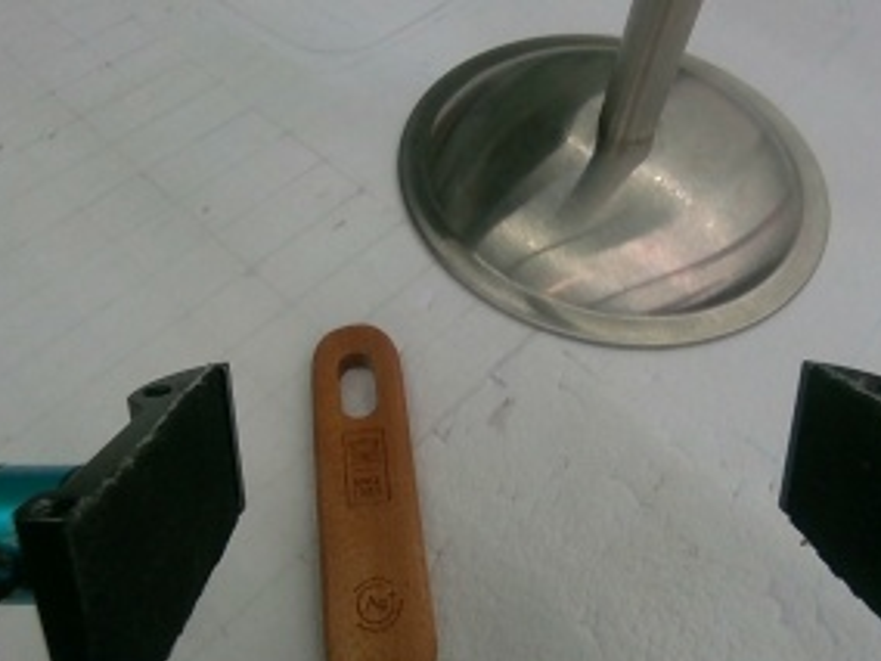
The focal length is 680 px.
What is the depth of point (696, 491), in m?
0.18
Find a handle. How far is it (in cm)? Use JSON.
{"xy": [380, 625], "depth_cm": 14.8}
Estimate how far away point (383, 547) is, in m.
0.16
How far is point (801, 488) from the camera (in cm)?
9.4
